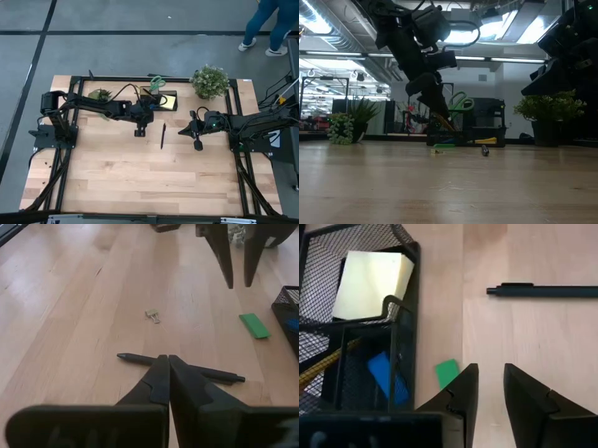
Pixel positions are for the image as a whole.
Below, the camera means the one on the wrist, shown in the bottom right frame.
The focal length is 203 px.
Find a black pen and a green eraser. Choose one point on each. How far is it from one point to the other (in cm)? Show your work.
Black pen: pixel (577, 290), depth ≈ 17.4 cm
Green eraser: pixel (447, 373), depth ≈ 19.0 cm
Gap in the image plane ≈ 13.7 cm
Depth gap = 19.0 - 17.4 = 1.6 cm
Straight-line distance = √(gap in the image plane² + depth gap²) = √(13.7² + 1.6²) = 13.8 cm
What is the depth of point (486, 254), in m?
0.21
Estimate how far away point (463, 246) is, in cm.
22.0
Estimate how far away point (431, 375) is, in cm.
19.5
